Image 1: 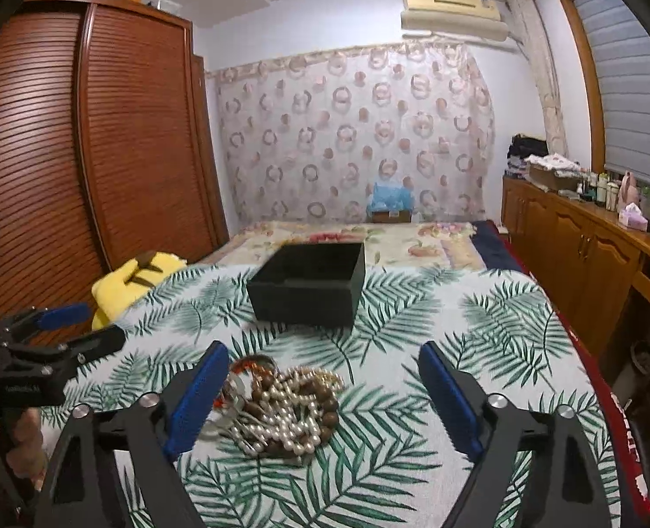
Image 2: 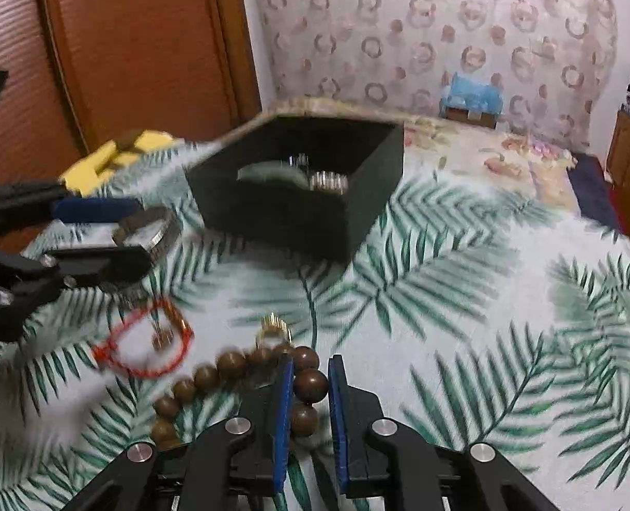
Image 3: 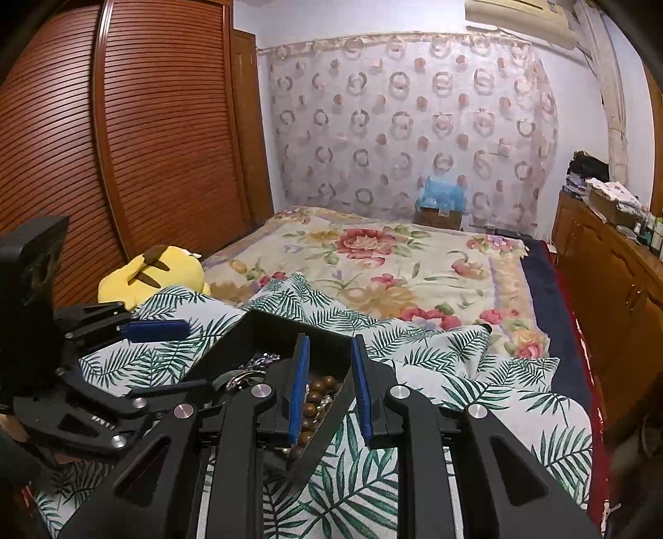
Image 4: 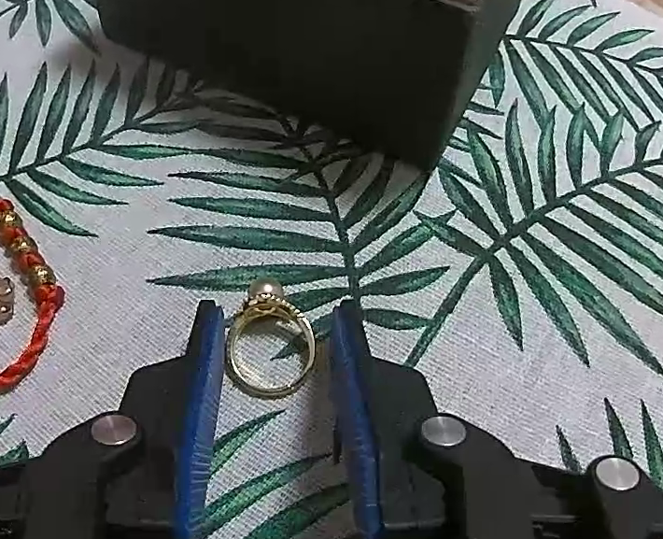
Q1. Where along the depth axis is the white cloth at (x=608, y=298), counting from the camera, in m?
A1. Maybe 0.14 meters.

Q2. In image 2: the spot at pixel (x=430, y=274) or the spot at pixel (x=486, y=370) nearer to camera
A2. The closer one is the spot at pixel (x=486, y=370).

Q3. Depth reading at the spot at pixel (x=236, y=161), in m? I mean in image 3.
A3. About 1.15 meters from the camera.

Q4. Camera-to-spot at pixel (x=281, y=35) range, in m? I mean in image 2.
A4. Close to 1.83 meters.

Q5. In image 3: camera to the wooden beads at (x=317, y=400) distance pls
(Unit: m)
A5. The depth is 0.20 meters.

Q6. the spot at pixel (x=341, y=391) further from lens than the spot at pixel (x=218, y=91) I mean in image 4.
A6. no

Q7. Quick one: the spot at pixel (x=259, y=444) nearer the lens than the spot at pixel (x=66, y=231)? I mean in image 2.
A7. yes

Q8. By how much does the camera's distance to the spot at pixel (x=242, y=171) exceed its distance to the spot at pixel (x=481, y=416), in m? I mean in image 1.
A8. Looks like 2.18 meters.

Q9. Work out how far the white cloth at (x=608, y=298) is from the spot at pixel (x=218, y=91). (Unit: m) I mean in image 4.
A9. My estimate is 0.13 meters.

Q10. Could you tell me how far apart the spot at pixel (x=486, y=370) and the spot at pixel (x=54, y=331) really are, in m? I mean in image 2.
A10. Close to 0.30 meters.

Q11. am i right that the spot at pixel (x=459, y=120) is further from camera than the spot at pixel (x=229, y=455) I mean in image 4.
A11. yes

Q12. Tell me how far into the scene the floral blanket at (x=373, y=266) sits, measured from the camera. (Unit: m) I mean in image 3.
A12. 0.95 meters from the camera.

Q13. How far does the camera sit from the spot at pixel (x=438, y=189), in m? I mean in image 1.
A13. I'd estimate 1.97 meters.

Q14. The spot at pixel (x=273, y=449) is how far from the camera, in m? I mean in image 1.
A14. About 0.17 meters from the camera.

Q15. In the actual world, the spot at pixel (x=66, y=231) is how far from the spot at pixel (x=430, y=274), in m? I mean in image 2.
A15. 0.40 meters

